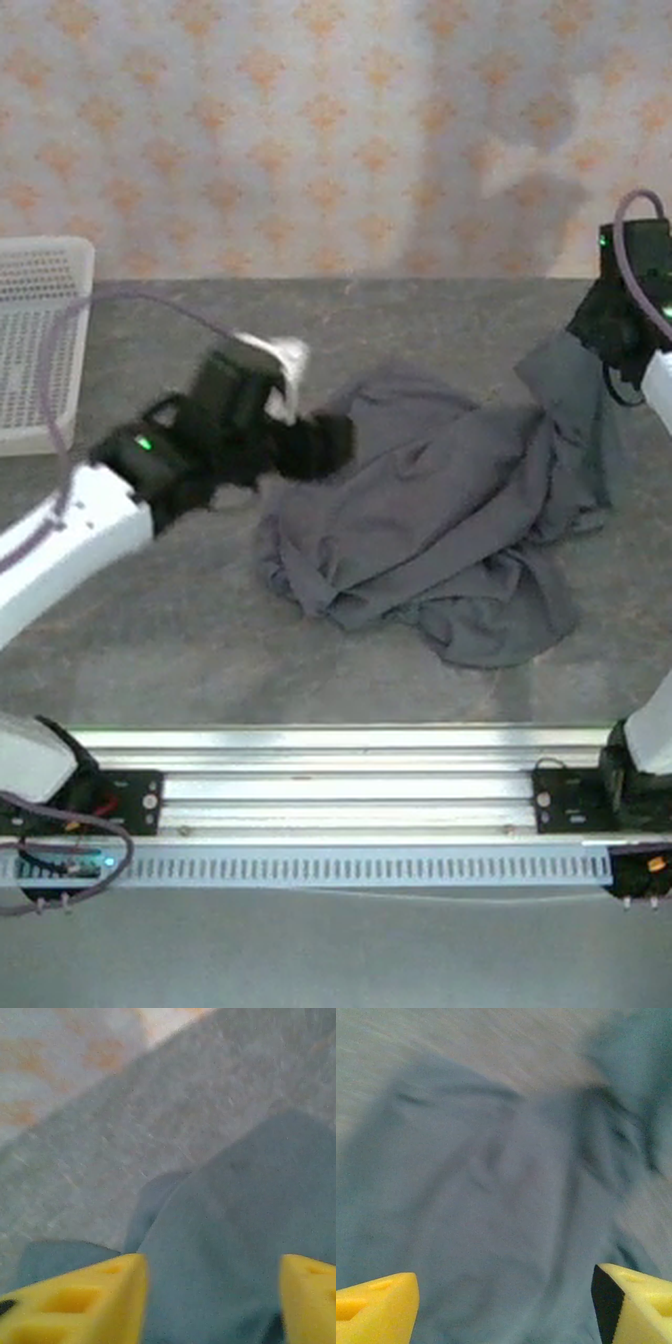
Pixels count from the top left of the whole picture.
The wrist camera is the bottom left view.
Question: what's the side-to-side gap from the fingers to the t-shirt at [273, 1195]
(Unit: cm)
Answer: 6.3 centimeters to the right, approximately.

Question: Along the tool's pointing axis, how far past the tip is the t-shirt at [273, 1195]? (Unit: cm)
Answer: I'd say 20.2 centimeters.

